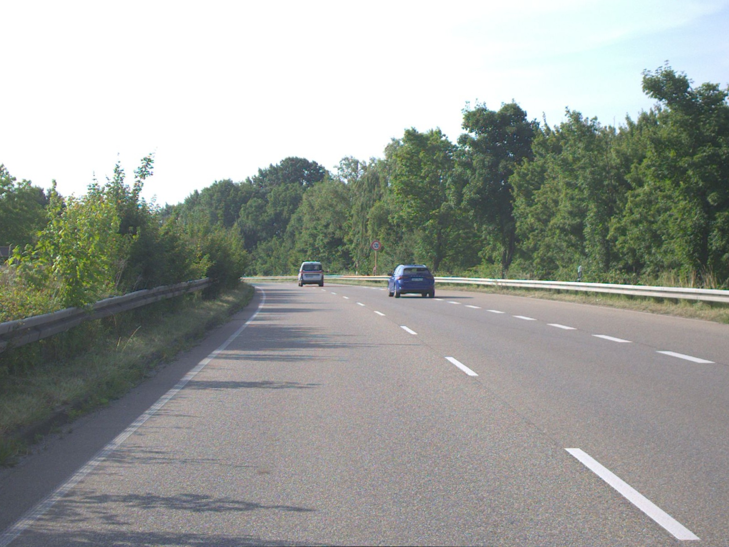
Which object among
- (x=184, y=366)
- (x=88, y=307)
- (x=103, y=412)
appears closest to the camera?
(x=103, y=412)

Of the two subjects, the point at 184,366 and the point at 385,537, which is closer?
the point at 385,537

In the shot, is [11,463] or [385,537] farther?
[11,463]

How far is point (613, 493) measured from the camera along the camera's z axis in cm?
1037

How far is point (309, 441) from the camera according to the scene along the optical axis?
44.0 ft

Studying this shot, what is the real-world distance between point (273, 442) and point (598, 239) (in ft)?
188

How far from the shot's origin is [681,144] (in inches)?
1908

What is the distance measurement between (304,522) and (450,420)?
5.77 metres

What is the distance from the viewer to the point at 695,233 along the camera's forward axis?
49.8 metres

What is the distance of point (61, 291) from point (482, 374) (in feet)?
18.8

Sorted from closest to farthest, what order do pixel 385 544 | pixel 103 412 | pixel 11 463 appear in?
pixel 385 544 < pixel 11 463 < pixel 103 412

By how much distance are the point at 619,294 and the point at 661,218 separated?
313cm

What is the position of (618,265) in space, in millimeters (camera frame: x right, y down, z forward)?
(10387, -344, 64042)

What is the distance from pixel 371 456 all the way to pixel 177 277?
19320 millimetres

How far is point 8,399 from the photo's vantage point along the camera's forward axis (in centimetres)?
1493

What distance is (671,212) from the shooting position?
180 feet

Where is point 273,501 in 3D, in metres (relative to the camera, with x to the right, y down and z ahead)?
(-0.59, 1.46, 10.09)

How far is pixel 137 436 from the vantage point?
1377 centimetres

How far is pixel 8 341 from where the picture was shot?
14.7m

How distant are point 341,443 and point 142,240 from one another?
16083 mm

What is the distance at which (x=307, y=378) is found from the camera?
814 inches

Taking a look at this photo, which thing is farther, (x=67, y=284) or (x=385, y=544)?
(x=67, y=284)

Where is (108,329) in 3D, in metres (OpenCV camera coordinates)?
(-3.80, 0.82, 23.13)
